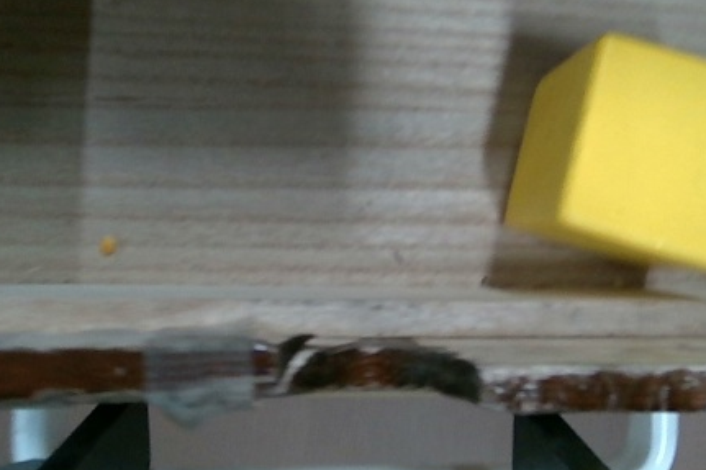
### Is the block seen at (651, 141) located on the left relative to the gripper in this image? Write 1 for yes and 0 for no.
0

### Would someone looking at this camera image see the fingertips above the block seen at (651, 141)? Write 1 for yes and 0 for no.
0

